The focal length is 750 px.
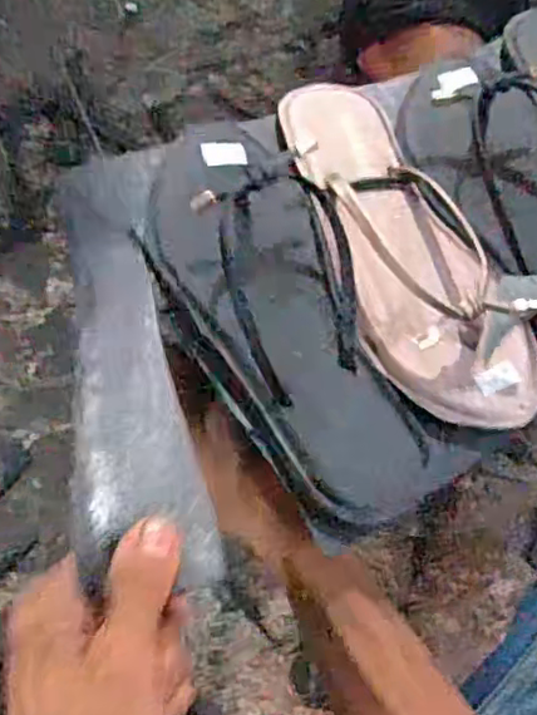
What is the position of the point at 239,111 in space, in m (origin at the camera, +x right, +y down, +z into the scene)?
(-0.021, -0.192, 0.630)

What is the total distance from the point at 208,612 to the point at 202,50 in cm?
44.5

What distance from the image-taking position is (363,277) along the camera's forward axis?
1.389ft

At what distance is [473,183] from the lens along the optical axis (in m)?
0.461

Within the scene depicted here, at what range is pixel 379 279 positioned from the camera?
42.5 cm

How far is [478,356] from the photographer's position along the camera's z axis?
404 millimetres

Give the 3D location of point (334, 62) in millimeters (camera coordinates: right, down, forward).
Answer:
(54, -227, 618)

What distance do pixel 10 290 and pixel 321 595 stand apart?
375 mm

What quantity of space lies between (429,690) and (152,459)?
0.580 feet

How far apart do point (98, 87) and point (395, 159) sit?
275mm

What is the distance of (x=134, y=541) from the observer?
0.962ft

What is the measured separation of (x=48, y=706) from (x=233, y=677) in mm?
341

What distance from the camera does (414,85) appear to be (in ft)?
1.669

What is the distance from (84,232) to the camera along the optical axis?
0.435m

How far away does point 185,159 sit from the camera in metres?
0.455

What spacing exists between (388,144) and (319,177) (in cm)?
5.4

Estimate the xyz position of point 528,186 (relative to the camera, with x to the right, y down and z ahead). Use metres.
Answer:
(0.156, -0.099, 0.450)

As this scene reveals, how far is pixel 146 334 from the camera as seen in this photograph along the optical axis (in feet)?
1.266
